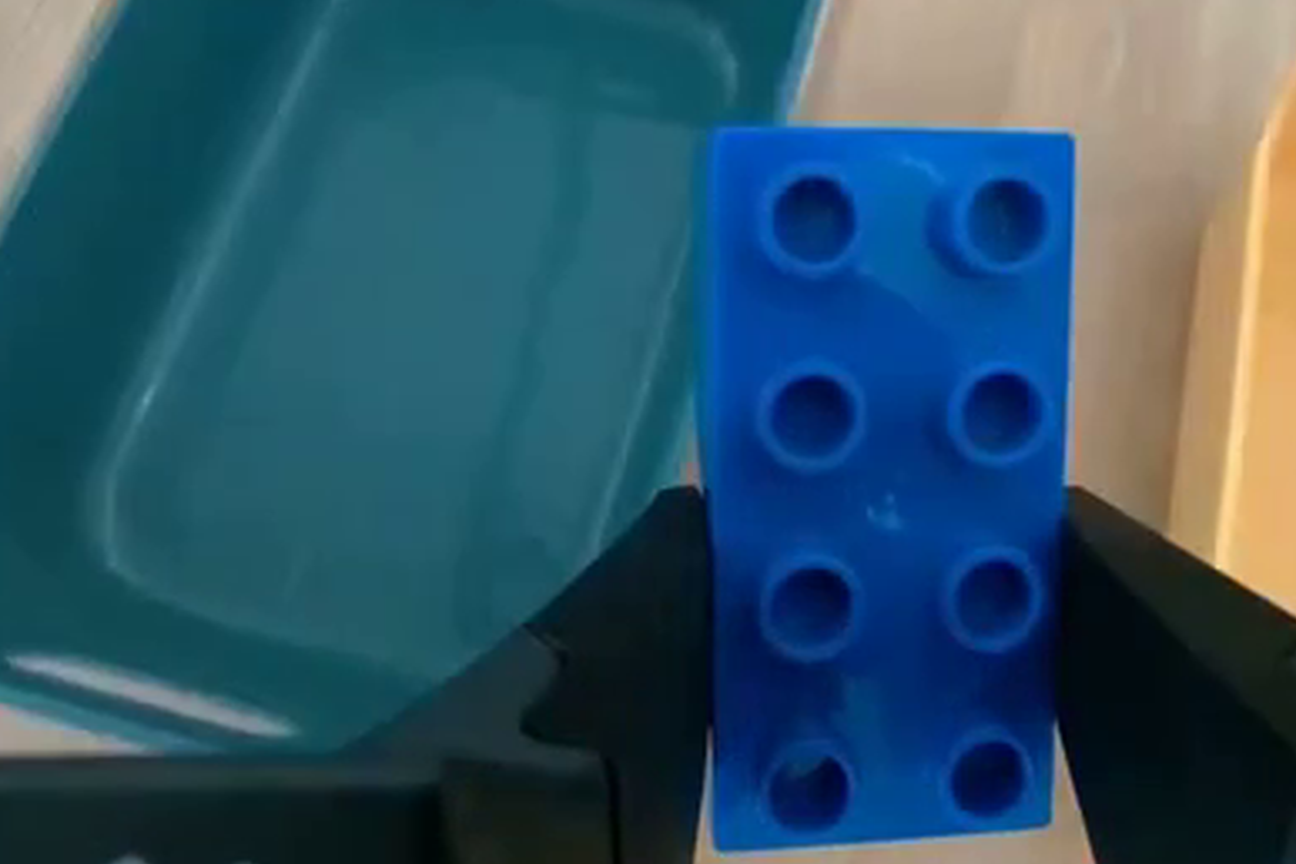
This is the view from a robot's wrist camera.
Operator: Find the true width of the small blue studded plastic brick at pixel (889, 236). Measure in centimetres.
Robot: 3.0 centimetres
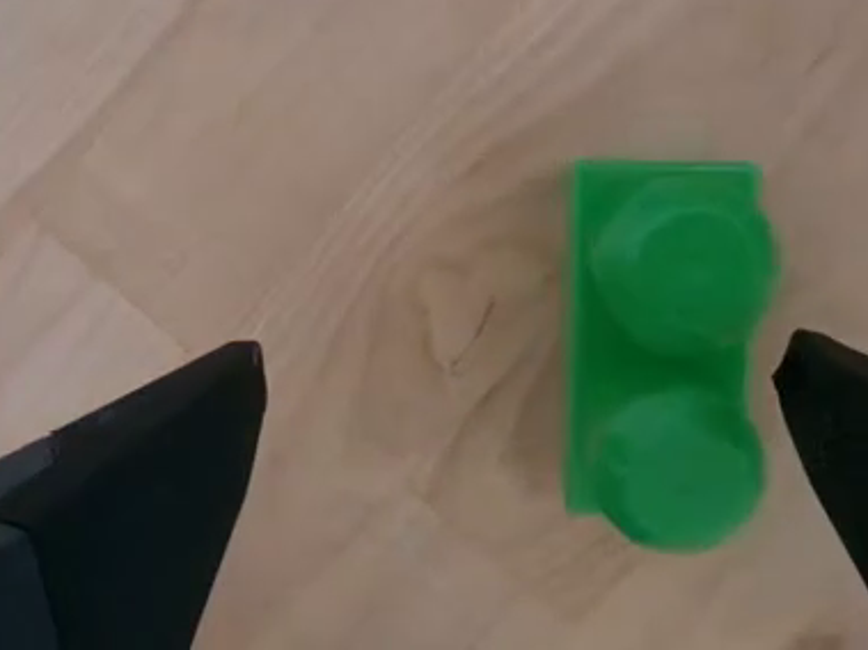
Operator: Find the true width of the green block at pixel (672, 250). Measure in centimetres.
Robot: 2.9 centimetres
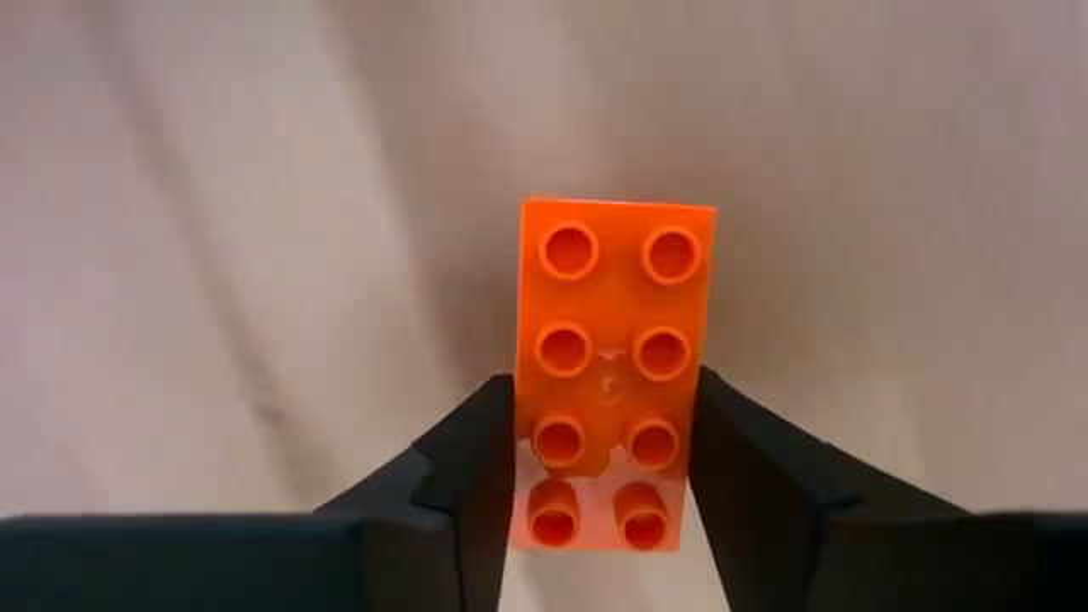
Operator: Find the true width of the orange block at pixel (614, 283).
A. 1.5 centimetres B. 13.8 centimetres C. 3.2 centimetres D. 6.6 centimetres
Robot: C.
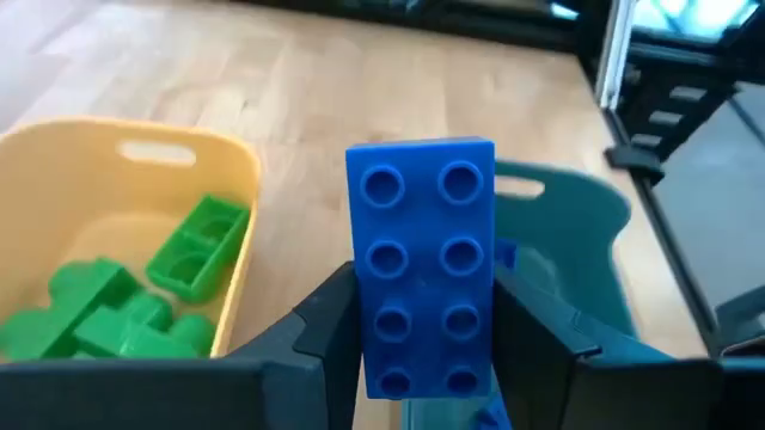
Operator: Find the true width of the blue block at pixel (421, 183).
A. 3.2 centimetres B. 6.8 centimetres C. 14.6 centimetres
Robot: A.
